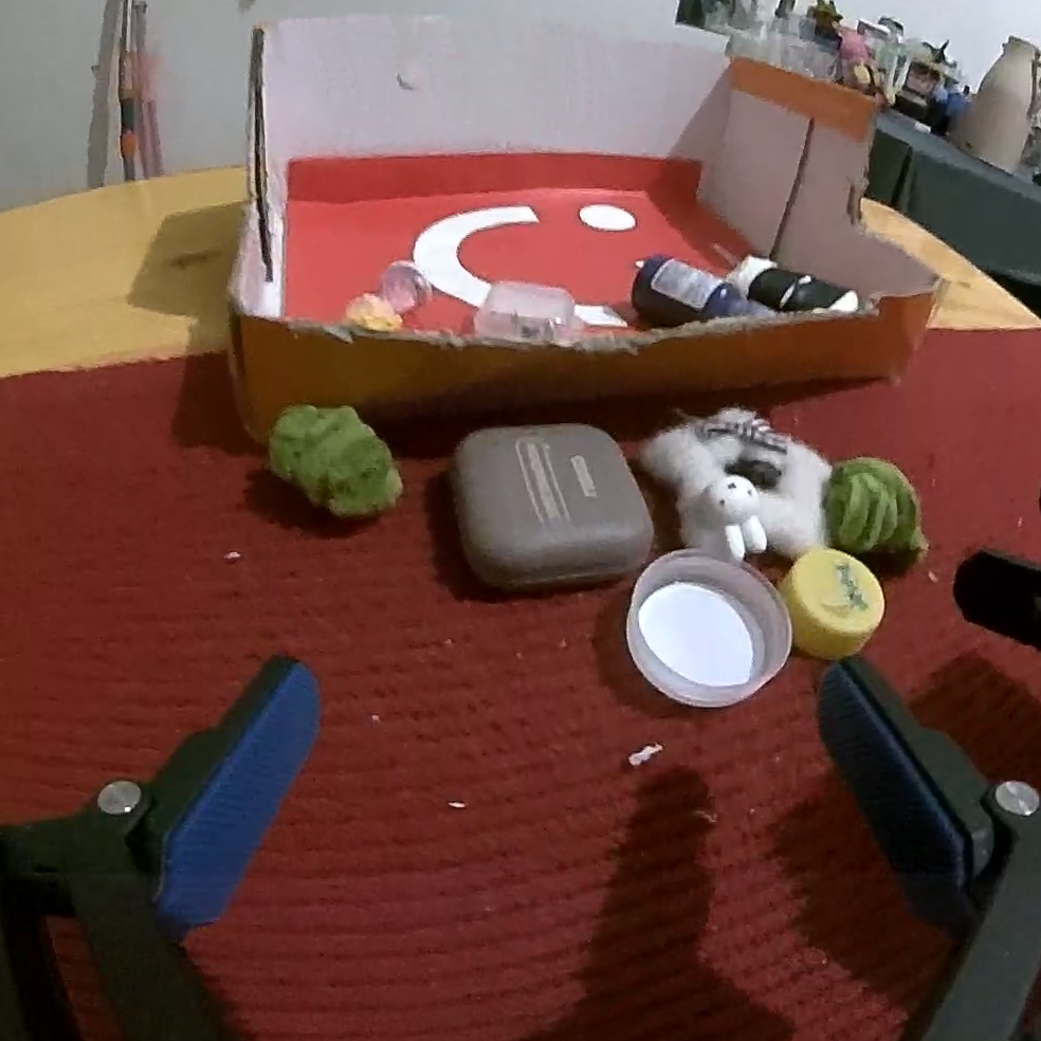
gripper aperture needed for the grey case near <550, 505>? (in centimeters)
4.8 cm.
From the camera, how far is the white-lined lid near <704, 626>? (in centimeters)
15.7 cm.
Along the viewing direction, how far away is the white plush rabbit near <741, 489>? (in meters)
0.171 m.
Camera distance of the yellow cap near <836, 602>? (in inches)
6.3 in.
